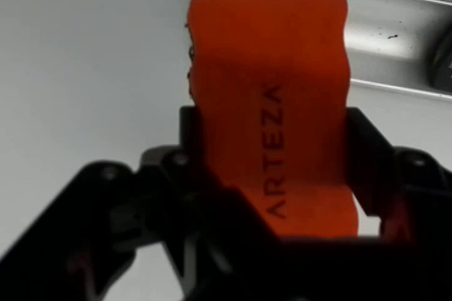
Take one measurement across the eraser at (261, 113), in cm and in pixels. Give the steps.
Actual size ≈ 4.9 cm
Edge pixels: (199, 117), (344, 110)
Apparent size = √((344 - 199)² + (117 - 110)²) = 145 px
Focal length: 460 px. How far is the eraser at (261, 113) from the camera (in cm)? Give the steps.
Depth = focal length · actual size / apparent size = 460 · 4.9 / 145 = 15.5 cm
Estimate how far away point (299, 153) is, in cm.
15.4
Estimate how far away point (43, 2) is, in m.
0.321
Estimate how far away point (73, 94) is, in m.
0.330
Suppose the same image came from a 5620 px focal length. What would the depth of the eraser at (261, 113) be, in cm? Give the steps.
Depth = focal length · actual size / apparent size = 5620 · 4.9 / 145 = 189.9 cm
